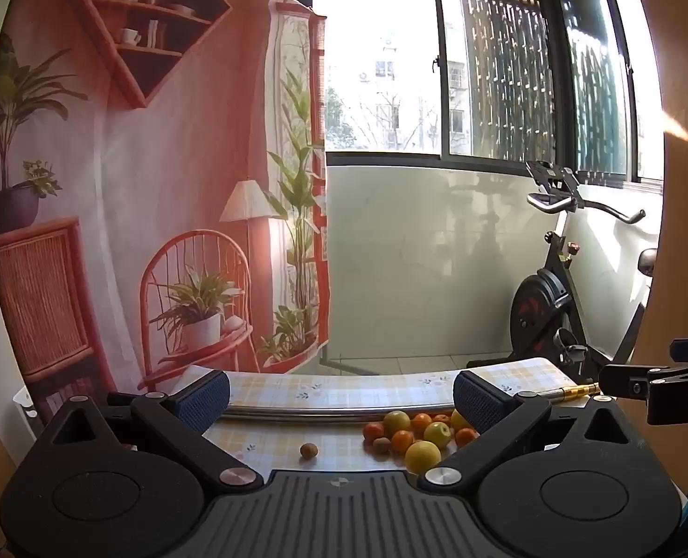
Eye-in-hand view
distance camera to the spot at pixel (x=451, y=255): 1.70 m
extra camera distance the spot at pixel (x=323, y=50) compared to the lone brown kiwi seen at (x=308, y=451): 0.75 m
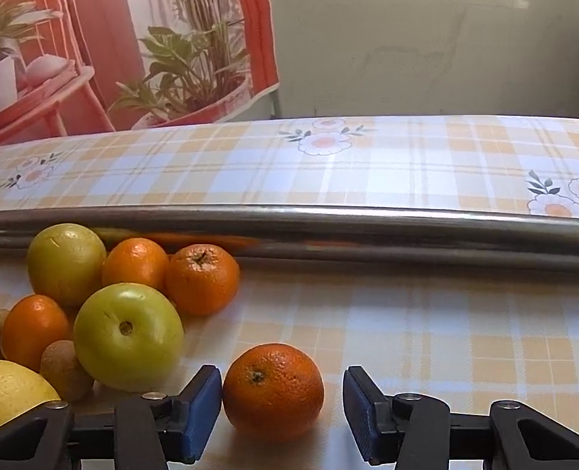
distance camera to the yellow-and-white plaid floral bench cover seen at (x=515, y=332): 0.18 m
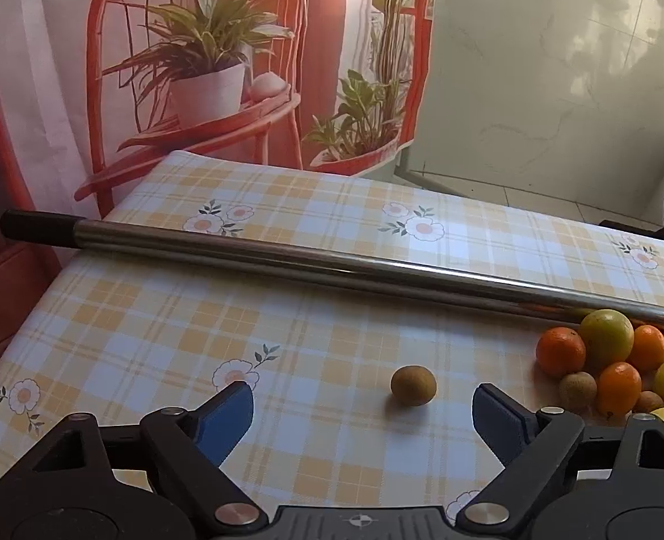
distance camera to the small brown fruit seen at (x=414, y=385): 0.25 m
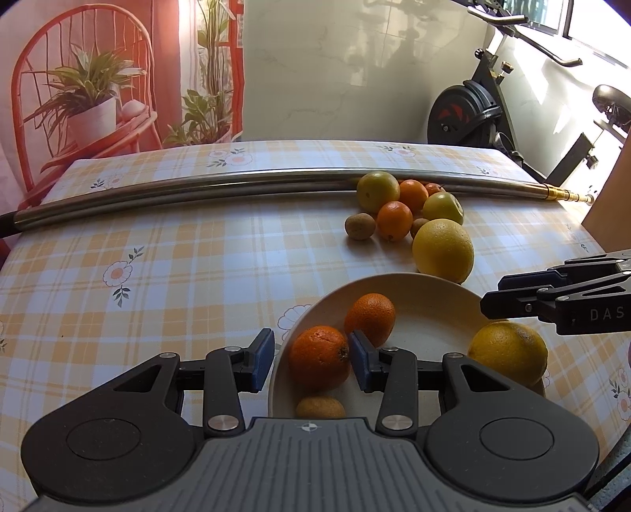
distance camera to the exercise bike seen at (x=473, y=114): 1.00 m
